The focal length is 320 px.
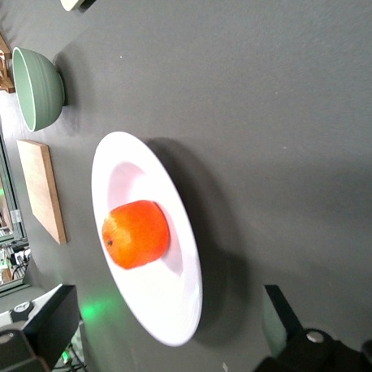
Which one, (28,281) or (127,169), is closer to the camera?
(127,169)

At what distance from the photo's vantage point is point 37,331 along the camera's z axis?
0.115 metres

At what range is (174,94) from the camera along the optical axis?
10.82 inches

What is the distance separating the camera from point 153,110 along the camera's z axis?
307mm

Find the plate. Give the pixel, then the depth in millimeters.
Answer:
(157, 313), 330 millimeters

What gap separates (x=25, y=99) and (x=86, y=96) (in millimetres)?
182

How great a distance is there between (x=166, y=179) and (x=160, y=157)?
3.35 inches

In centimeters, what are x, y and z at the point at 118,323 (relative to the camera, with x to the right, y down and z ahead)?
(-12.2, 24.7, 56.2)

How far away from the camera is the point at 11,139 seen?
1.127 metres

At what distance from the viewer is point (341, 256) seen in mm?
179

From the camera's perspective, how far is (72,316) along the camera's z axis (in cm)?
14.6

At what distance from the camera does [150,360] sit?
0.468m

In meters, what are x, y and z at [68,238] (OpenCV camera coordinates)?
(-0.275, 0.123, 0.735)

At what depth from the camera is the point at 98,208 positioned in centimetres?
39.7

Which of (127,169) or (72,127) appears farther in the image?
(72,127)

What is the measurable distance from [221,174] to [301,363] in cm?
16.6

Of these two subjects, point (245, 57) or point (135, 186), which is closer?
point (245, 57)

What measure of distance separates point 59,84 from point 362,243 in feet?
1.588
